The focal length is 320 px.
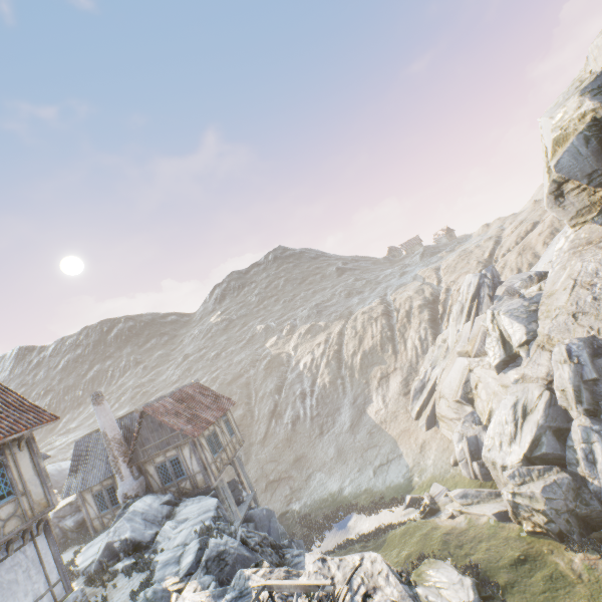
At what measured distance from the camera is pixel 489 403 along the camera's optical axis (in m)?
25.3

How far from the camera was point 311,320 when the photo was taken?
73777 mm

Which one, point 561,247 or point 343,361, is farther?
point 343,361

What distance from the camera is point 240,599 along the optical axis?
861 cm

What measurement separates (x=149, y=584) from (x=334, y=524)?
19.6 metres

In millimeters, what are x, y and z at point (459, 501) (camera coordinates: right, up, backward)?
(10357, -13129, -21465)

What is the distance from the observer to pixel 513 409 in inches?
842

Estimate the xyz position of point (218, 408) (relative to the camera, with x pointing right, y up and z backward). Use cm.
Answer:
(-615, -800, -2398)

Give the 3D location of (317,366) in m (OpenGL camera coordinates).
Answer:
(2.71, -10.87, -53.40)

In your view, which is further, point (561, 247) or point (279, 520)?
point (279, 520)

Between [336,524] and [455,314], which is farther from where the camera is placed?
[455,314]

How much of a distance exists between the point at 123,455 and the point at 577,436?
2563 centimetres

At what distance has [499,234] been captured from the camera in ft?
184

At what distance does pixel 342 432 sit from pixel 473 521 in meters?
20.2

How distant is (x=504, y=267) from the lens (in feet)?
135

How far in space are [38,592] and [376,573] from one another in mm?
11932

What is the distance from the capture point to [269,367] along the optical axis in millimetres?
60824

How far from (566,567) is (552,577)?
96 centimetres

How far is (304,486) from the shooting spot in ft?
112

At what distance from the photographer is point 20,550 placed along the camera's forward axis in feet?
36.6

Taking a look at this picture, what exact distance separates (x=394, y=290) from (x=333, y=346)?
18155mm

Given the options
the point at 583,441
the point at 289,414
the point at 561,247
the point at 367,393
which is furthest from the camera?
the point at 289,414

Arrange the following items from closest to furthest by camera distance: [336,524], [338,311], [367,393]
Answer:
[336,524]
[367,393]
[338,311]
